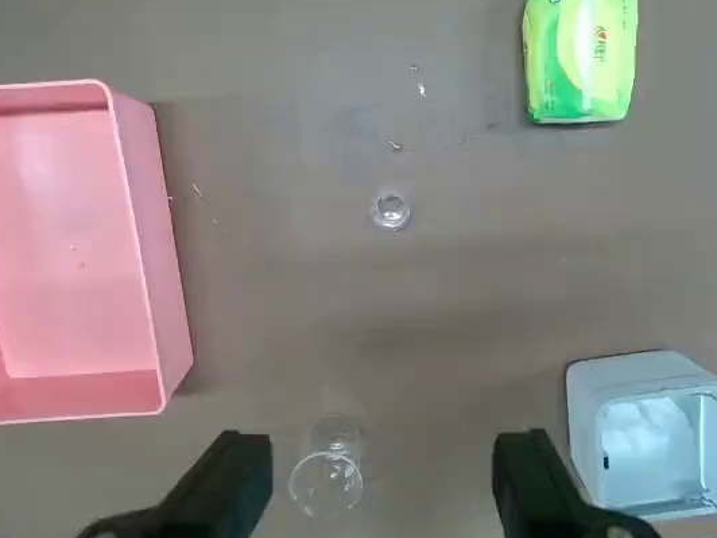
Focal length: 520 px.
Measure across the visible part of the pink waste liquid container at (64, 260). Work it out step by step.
True size ≈ 32.7 cm
Edges: (88, 80), (88, 418)
Apparent size = 418 − 80 = 338 px
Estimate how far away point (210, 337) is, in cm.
61.3
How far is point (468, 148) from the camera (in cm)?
57.5
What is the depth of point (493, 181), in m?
0.584
